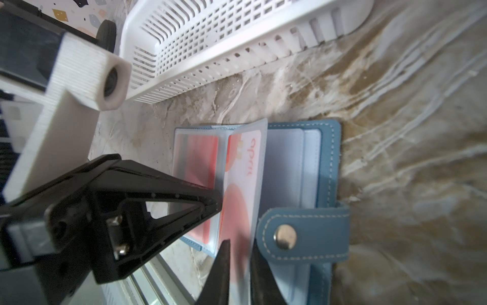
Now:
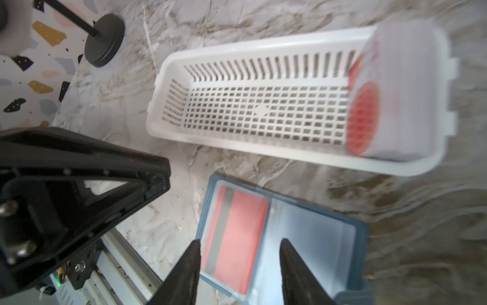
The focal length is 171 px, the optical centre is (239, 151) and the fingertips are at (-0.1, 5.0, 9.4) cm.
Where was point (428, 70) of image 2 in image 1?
out of view
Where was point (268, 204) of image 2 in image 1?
[218, 139]
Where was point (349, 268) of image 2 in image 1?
[315, 190]
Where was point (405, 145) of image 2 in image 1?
out of view
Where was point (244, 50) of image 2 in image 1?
out of view
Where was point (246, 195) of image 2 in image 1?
[198, 136]
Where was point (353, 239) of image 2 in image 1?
[318, 148]
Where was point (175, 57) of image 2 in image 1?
[129, 20]
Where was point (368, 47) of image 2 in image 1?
out of view
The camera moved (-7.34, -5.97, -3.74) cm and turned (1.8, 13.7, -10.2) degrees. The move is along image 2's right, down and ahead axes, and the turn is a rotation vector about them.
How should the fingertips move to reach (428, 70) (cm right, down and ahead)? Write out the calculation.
In image 1: out of view, so can't triangulate
Depth ≈ 10.2 cm
Right of the camera ≈ 11.3 cm
Down from the camera ≈ -4.5 cm
Offset = (right, down, depth) - fingertips = (11.3, -4.5, 10.2) - (-0.1, 5.0, 9.4) = (11.4, -9.5, 0.8) cm
Would the fingertips close on that exact spot? no
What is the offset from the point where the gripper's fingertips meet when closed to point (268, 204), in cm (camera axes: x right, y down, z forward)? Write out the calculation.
In image 1: (218, 139)
Lens distortion: small
Corrected for the turn = (218, 139) rotated by (-1.8, -13.7, 10.2) degrees = (177, 136)
Shift in x = 177 - 268 = -91 px
Pixels from centre = 177 - 239 = -62 px
Depth = (focal length * move right - pixels from centre * move ahead) / shift = (171 * (-7.34) - (-62) * (-3.74)) / (-91) = (-1255.14 - 231.88) / (-91) = -1487.02 / (-91) = 16.3 cm
Right of the camera ≈ 2.7 cm
Down from the camera ≈ 4.8 cm
Offset = (right, down, depth) - fingertips = (2.7, 4.8, 16.3) - (-0.1, 5.0, 9.4) = (2.8, -0.2, 6.9) cm
Would the fingertips close on that exact spot? no
